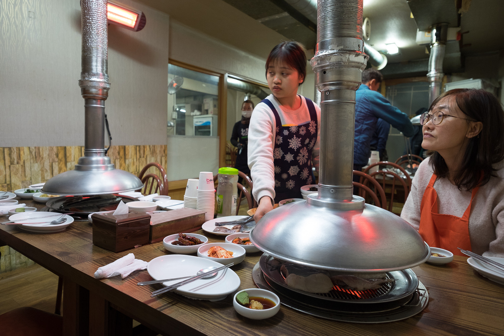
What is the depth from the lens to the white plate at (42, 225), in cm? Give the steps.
Edge pixels: (9, 220), (73, 220)
True span across the line of sight ≈ 28.7 cm
Span in the image = 73 − 9 = 64 px
Focal length ≈ 310 px
Distance from the camera = focal length × true span / span in the image = 310 × 28.7 / 64 = 139.0 cm
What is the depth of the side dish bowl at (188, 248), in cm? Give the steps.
Edge pixels: (162, 244), (207, 242)
True span across the line of sight ≈ 15.2 cm
Span in the image = √((207 − 162)² + (244 − 242)²) = 45 px
Distance from the camera = focal length × true span / span in the image = 310 × 15.2 / 45 = 104.7 cm
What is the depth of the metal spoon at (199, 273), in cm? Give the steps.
Edge pixels: (137, 285), (216, 267)
True span across the line of sight ≈ 21.6 cm
Span in the image = √((216 − 137)² + (285 − 267)²) = 81 px
Distance from the camera = focal length × true span / span in the image = 310 × 21.6 / 81 = 82.7 cm
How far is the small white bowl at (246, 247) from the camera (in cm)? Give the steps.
Edge pixels: (227, 235), (259, 251)
True span across the line of sight ≈ 13.8 cm
Span in the image = √((259 − 227)² + (251 − 235)²) = 36 px
Distance from the camera = focal length × true span / span in the image = 310 × 13.8 / 36 = 118.8 cm
